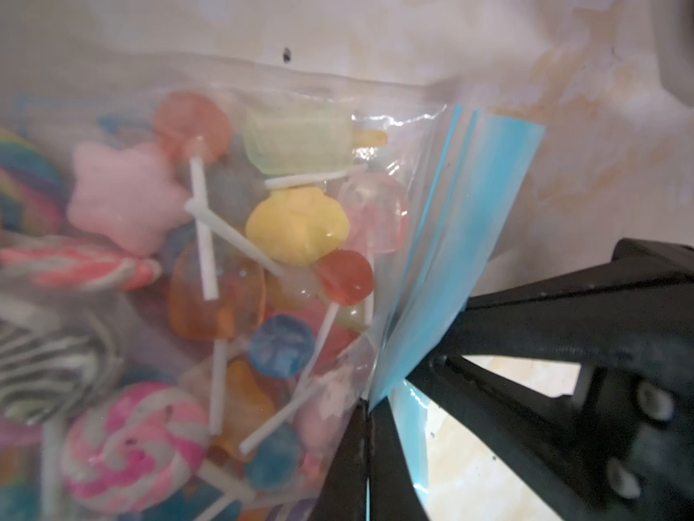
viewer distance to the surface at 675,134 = 5.0 in.
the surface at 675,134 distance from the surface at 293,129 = 6.9 in.
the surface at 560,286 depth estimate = 3.4 in.
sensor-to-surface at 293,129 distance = 2.9 in.
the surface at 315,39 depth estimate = 3.0 in.
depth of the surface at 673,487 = 2.6 in.
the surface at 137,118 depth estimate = 2.7 in.
